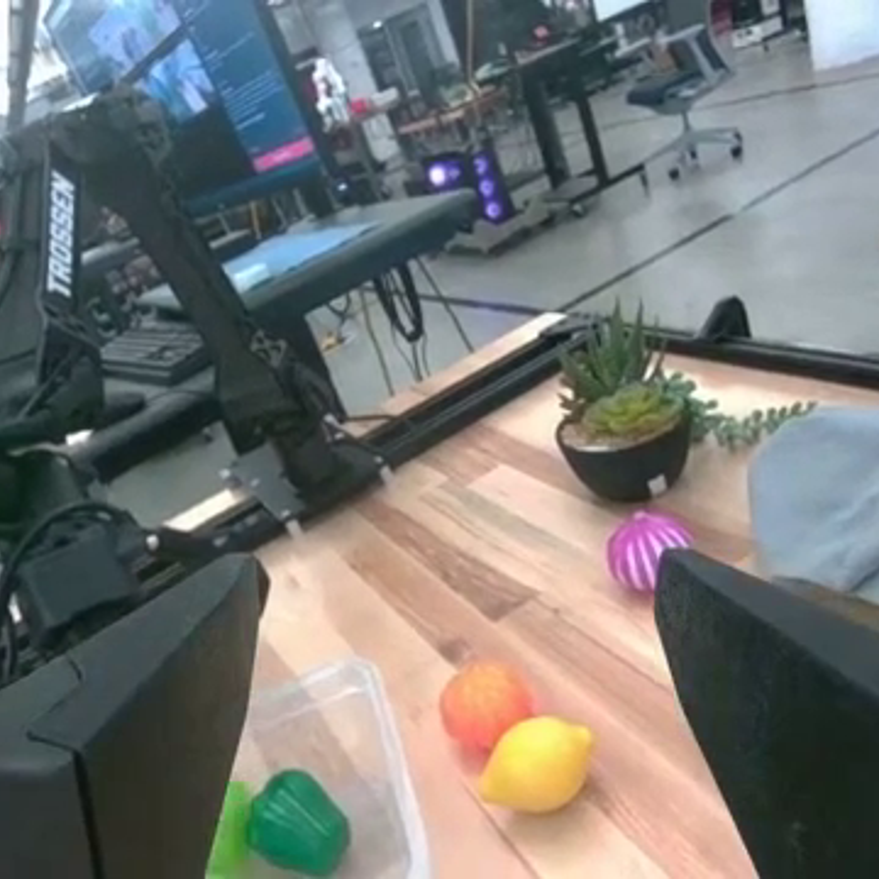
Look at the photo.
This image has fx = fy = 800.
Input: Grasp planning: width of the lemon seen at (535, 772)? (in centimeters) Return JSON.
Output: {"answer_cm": 4}
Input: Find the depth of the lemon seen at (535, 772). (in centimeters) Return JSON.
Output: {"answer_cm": 39}
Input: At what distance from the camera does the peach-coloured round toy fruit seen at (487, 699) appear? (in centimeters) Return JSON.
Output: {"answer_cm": 44}
